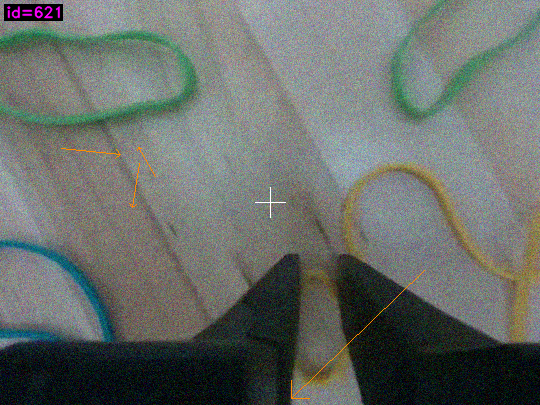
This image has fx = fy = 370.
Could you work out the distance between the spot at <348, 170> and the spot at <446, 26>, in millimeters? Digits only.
53
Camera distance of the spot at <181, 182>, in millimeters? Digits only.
110
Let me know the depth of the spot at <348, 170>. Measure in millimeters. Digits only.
108
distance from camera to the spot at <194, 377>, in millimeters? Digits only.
36
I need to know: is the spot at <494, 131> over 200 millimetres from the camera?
no
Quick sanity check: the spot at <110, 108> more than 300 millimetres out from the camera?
no
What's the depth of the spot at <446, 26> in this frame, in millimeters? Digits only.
108
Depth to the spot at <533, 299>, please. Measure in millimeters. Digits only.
105
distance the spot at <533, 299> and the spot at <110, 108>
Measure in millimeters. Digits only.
139
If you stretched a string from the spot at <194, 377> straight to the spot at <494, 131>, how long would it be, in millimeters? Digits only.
110
